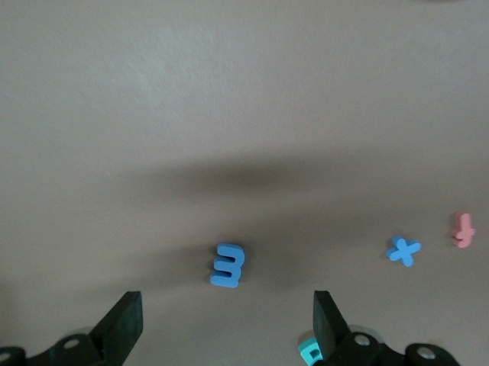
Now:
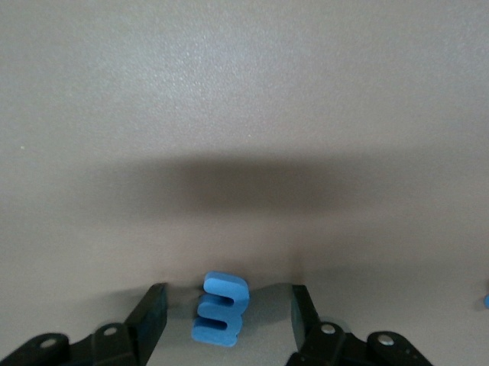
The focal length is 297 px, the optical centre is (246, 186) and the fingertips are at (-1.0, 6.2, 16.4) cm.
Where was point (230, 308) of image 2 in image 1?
[233, 263]
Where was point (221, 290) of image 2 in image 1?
[228, 253]
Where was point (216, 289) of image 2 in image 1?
[224, 252]
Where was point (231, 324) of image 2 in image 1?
[234, 273]
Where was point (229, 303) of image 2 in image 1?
[233, 261]
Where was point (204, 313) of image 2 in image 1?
[217, 266]
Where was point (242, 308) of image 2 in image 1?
[241, 263]
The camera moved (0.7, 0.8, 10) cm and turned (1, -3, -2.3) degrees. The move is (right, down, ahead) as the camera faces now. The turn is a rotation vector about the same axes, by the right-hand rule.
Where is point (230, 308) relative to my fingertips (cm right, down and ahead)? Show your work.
Match in image 1: (233, 263)
Lens distortion: small
Corrected for the turn = (233, 263) rotated by (-1, 3, 2.3) degrees = (245, 268)
Parallax in y = 268 - 308 = -40 px
Pixels from centre = 268 - 186 = 82 px
Depth = (focal length * move down - pixels from centre * move ahead) / parallax = (297 * 0.8 - 82 * 10) / (-40) = (237.6 - 820) / (-40) = -582.4 / (-40) = 14.6 cm
Right of the camera = (x - centre x) * depth / focal length = (230 - 246) * 14.6 / 297 = -0.8 cm
Down from the camera = (y - centre y) * depth / focal length = (308 - 186) * 14.6 / 297 = 6.0 cm
Offset = (right, down, depth) - fingertips = (-0.8, 6.0, 14.6) - (-1.0, 6.2, 16.4) = (0.2, -0.2, -1.8) cm
Is that point where the fingertips would close? yes
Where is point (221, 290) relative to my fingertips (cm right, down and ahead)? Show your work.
Match in image 1: (228, 253)
Lens distortion: small
Corrected for the turn = (228, 253) rotated by (-1, 3, 2.3) degrees = (241, 258)
Parallax in y = 258 - 290 = -32 px
Pixels from centre = 258 - 186 = 72 px
Depth = (focal length * move down - pixels from centre * move ahead) / parallax = (297 * 0.8 - 72 * 10) / (-32) = (237.6 - 720) / (-32) = -482.4 / (-32) = 15.1 cm
Right of the camera = (x - centre x) * depth / focal length = (221 - 246) * 15.1 / 297 = -1.3 cm
Down from the camera = (y - centre y) * depth / focal length = (290 - 186) * 15.1 / 297 = 5.3 cm
Offset = (right, down, depth) - fingertips = (-1.3, 5.3, 15.1) - (-1.0, 6.2, 16.4) = (-0.3, -0.9, -1.3) cm
Is that point where the fingertips would close? maybe
